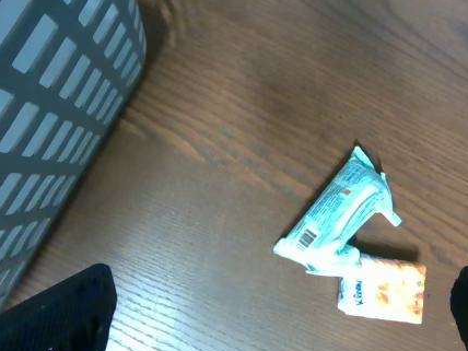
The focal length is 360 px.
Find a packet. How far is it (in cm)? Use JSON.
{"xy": [355, 197], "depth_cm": 31.4}
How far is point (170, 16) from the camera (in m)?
0.350
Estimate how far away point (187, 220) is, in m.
0.331
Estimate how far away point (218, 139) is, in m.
0.344
